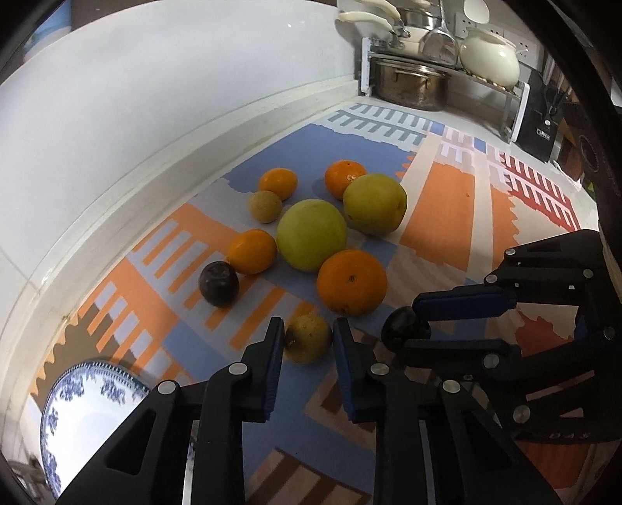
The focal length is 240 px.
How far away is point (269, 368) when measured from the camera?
0.08 metres

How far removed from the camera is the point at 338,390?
121 mm

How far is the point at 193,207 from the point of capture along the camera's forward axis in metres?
0.22

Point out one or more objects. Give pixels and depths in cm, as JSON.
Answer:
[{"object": "patterned mat", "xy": [446, 201], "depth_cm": 21.5}, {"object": "small yellow-brown round fruit", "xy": [309, 337], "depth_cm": 11.9}]

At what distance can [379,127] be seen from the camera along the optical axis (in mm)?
342

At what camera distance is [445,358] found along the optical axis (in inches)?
3.49

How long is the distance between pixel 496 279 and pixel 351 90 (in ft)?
1.81

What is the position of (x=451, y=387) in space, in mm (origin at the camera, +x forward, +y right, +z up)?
(62, 49, -42)

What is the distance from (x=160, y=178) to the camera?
0.21 metres

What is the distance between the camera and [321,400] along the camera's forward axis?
0.12 meters

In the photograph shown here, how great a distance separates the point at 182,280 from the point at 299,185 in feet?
0.48

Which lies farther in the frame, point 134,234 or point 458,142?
point 458,142

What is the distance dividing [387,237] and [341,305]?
8.8 centimetres

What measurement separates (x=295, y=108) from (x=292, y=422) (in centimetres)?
41.8

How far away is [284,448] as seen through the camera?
0.332ft

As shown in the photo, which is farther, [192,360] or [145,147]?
[145,147]

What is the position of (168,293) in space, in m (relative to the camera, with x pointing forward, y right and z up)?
(0.166, -0.111, -0.024)

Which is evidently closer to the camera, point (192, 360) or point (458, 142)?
point (192, 360)
